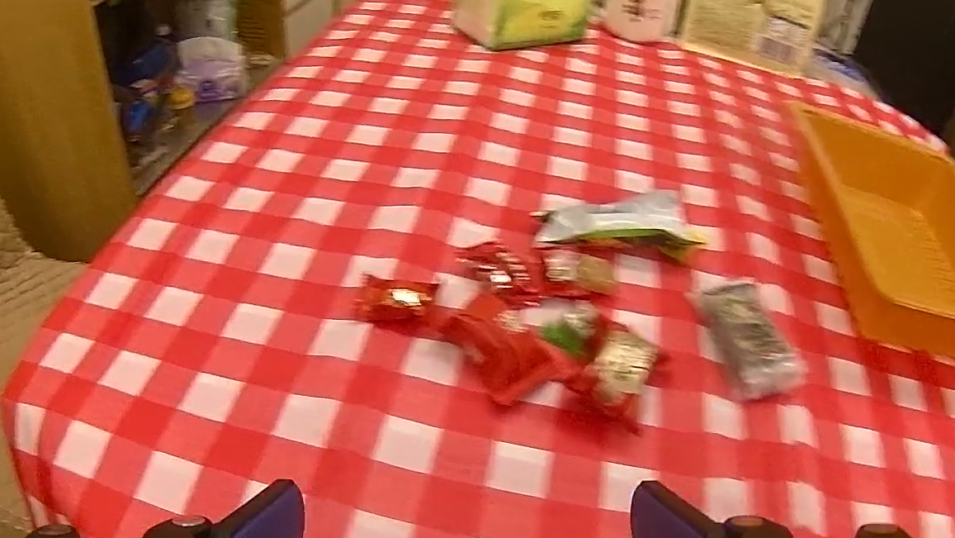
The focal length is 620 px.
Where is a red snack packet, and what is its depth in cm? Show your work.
Location: (380, 299)
Endpoints: (356, 296), (431, 305)
Size in the image = sqrt((431 - 356)^2 + (305 - 296)^2) = 76 px
Physical size ≈ 4.6 cm
Depth = focal length * physical size / size in the image = 620 * 4.6 / 76 = 37.5 cm
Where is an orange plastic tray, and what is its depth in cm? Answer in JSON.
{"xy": [935, 277], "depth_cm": 44.7}
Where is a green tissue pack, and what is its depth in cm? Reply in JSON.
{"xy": [517, 1], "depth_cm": 59.7}
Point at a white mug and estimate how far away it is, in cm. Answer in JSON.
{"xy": [641, 1], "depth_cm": 66.1}
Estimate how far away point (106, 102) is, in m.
0.764
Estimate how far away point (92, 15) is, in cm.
66.4
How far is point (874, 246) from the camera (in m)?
0.465
